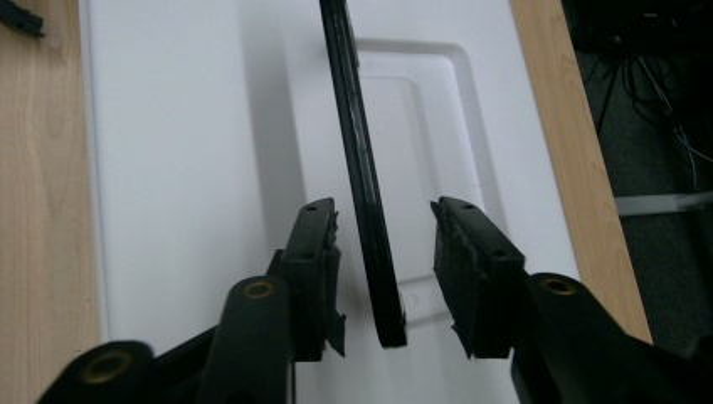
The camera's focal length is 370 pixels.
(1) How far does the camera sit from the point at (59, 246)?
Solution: ~0.220 m
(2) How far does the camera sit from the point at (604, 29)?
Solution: ~1.165 m
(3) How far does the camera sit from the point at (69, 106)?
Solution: ~0.235 m
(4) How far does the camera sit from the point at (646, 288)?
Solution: ~1.175 m
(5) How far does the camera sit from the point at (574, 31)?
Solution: ~1.220 m
